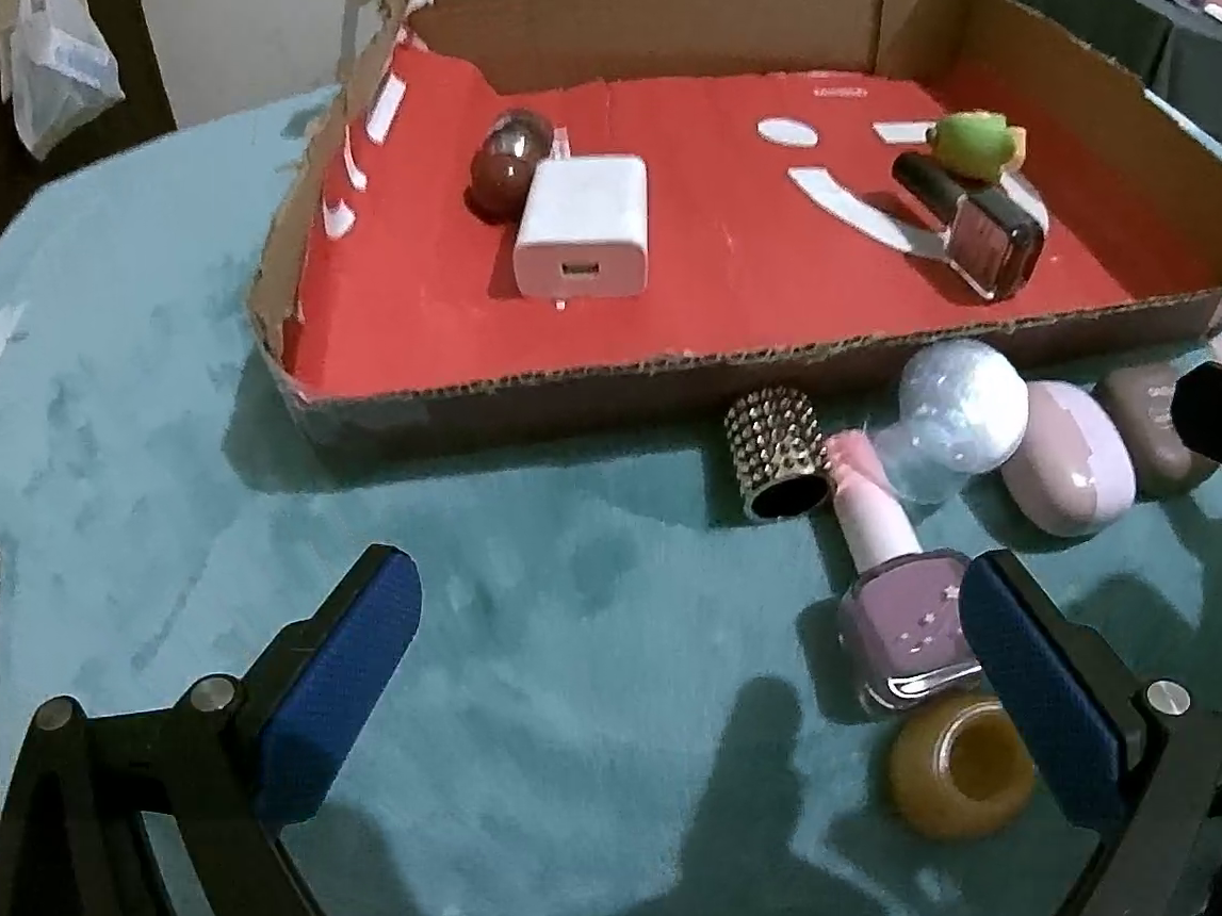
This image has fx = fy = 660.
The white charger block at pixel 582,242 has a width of 4 cm.
